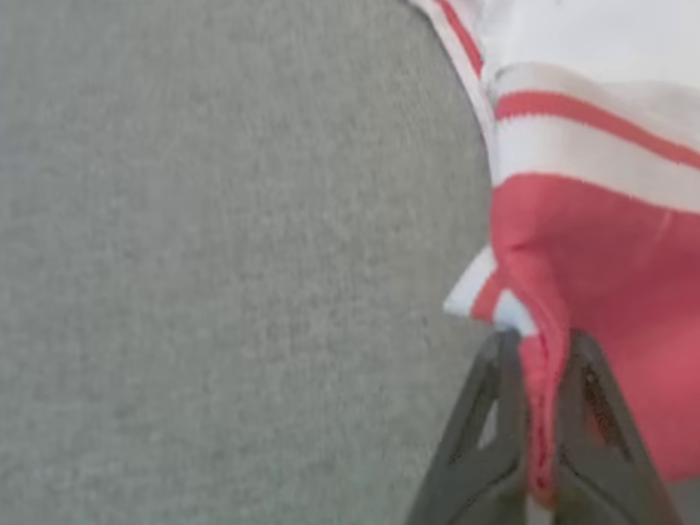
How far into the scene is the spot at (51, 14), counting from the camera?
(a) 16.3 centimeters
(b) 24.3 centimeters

b

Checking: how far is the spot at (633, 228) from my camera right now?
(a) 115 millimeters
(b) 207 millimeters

a

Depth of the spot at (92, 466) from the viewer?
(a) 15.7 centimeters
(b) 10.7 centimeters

a

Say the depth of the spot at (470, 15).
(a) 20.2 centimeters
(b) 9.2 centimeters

a

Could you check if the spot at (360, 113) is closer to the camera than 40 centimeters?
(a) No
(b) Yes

b

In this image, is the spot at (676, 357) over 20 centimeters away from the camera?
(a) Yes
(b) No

b

